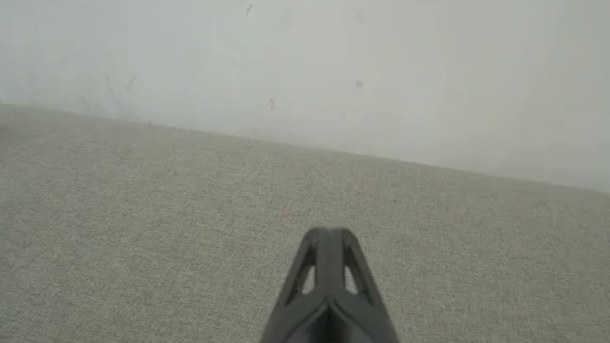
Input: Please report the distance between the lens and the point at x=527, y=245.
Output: 34.3 centimeters
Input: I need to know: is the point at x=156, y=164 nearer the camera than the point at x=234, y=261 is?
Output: nope
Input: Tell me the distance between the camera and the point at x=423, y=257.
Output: 31.8 centimeters
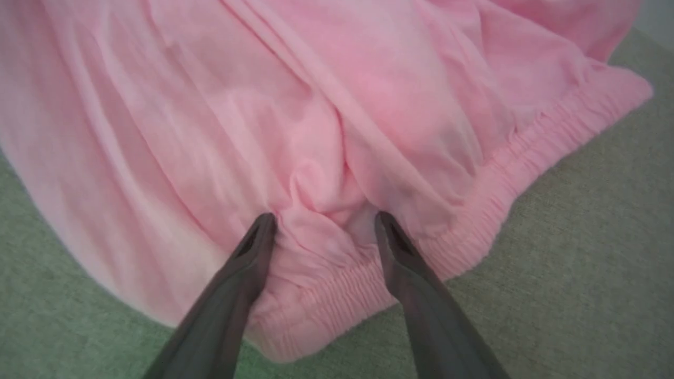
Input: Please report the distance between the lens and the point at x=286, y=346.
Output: 9.0 centimeters
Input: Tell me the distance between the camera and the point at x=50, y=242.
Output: 10.7 centimeters
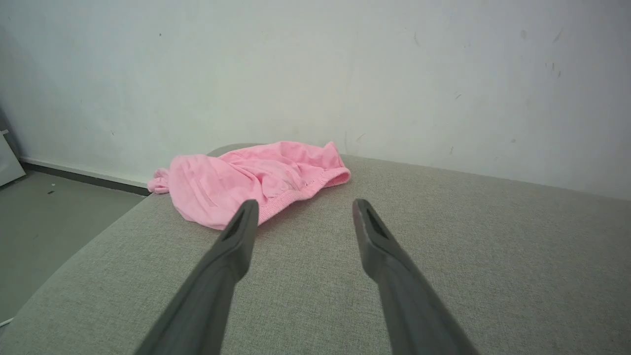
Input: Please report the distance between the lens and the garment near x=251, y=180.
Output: 34.9 centimeters
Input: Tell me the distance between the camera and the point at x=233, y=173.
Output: 35.0 centimeters
